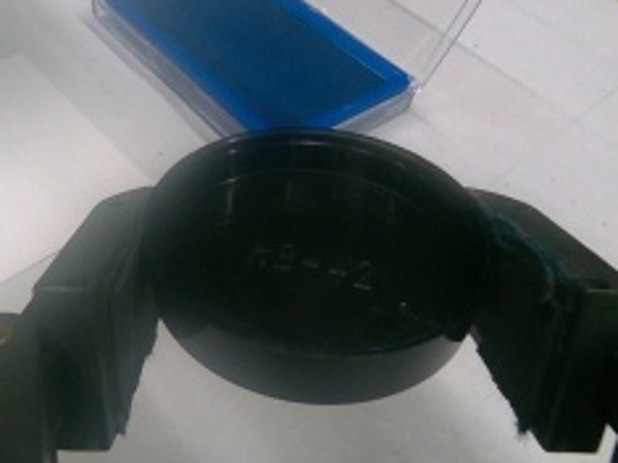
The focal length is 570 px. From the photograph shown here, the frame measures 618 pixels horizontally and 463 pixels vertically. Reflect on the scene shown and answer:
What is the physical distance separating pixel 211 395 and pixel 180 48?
0.496 feet

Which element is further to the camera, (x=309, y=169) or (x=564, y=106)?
(x=564, y=106)

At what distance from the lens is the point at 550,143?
27.5 centimetres

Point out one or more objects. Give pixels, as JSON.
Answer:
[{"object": "round black cap", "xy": [316, 261]}]

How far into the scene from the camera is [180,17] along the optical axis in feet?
0.85

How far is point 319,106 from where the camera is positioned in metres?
0.24

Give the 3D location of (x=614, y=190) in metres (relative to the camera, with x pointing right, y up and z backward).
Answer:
(0.134, 0.018, -0.263)

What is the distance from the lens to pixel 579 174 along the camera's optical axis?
0.27 m

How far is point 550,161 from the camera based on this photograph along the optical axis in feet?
0.88

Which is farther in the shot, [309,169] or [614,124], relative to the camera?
[614,124]

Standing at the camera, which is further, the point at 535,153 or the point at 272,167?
the point at 535,153

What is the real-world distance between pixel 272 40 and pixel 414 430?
0.580 feet

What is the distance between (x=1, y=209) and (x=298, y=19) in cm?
16.2

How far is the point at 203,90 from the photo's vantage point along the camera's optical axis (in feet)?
0.75

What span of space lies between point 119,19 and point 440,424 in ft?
0.70

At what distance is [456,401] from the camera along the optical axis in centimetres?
18.1

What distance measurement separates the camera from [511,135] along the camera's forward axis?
0.897ft

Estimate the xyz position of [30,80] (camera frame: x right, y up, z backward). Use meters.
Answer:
(-0.119, 0.065, -0.233)
